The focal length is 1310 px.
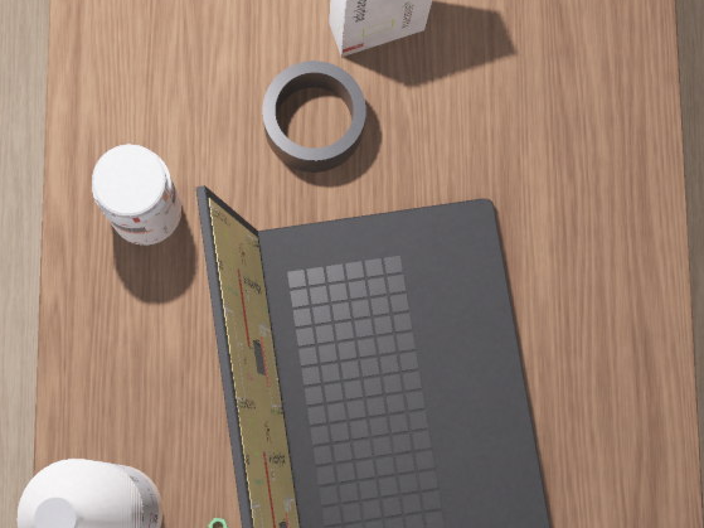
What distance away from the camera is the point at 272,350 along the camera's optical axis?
1239 mm

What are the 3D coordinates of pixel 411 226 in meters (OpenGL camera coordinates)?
(0.058, 0.037, -1.280)

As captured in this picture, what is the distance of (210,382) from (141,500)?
0.196m

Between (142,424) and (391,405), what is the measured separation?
0.239 m

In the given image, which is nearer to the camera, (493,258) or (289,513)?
(289,513)

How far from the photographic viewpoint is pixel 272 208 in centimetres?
129.1

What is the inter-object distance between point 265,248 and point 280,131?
0.115 meters

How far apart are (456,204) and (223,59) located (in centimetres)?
27.7

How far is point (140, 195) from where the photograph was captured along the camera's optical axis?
3.784 feet

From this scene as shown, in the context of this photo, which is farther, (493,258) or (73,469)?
(493,258)

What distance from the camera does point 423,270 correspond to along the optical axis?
1273 millimetres

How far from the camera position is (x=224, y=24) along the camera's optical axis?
1.322 meters

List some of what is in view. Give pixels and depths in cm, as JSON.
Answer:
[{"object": "laptop", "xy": [373, 401], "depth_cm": 124.9}, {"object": "jar", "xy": [136, 194], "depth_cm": 115.4}]

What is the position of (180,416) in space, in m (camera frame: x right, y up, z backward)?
(-0.165, -0.147, -1.252)

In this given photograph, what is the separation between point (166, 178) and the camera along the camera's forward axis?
3.854ft

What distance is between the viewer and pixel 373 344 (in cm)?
125.8

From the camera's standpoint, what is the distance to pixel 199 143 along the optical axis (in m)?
1.299

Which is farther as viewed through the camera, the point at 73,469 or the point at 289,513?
the point at 289,513
